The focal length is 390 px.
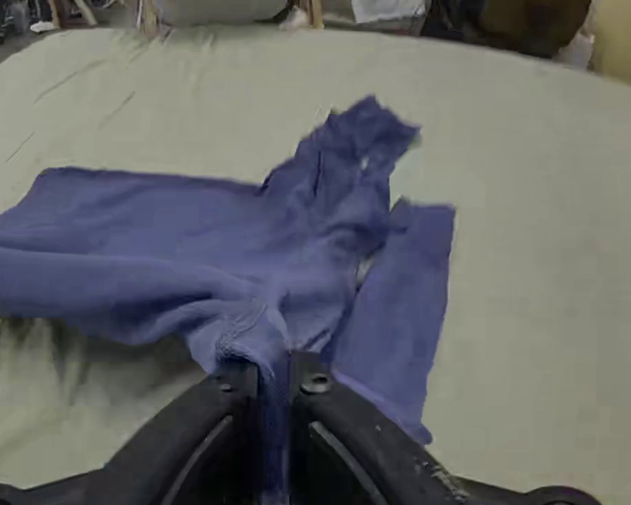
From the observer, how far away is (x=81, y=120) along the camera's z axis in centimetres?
56.9

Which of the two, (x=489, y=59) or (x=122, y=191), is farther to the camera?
(x=489, y=59)

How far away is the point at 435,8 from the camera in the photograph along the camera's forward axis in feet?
4.792

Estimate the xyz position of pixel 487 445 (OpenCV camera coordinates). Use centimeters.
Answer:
(13.6, 15.8, 27.6)

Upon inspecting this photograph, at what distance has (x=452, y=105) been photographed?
612mm

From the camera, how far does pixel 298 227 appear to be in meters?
0.408

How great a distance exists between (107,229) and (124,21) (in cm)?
308.4

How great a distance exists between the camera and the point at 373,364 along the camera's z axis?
314mm

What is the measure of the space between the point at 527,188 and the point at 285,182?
12.65 inches

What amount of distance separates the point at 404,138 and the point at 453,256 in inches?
8.31

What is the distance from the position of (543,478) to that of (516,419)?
0.058 metres

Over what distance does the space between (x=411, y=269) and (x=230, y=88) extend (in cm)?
46.9

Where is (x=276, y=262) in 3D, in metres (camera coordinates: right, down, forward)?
(-0.037, 0.010, 0.375)

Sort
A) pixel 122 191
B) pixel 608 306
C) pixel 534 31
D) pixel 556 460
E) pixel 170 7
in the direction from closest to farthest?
pixel 556 460, pixel 608 306, pixel 122 191, pixel 170 7, pixel 534 31

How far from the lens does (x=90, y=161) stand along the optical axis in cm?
49.6

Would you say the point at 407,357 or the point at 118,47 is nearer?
the point at 407,357

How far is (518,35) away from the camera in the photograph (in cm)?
111.7

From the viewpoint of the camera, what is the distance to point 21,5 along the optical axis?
2407 mm

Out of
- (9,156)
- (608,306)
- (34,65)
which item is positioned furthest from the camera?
(34,65)

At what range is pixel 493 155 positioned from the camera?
1.709ft

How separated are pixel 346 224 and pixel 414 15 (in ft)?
5.526

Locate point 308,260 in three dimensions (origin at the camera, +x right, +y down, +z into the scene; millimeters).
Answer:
(-6, 8, 373)

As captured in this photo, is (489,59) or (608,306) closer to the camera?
(608,306)
